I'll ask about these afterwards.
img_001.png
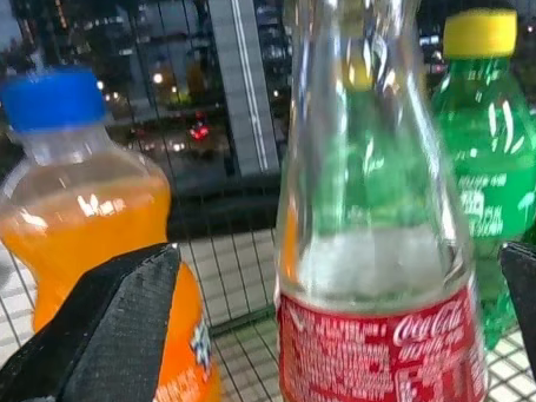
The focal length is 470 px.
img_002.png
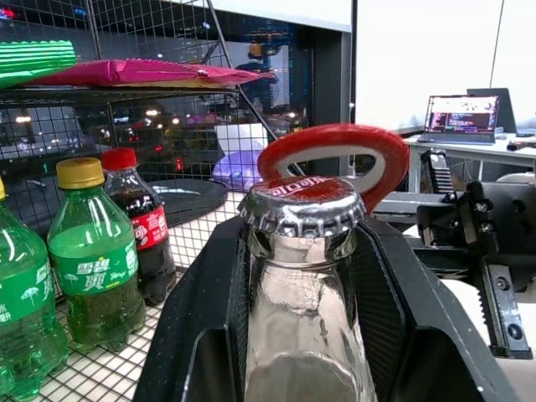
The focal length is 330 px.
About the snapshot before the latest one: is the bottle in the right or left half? right
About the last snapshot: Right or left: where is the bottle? left
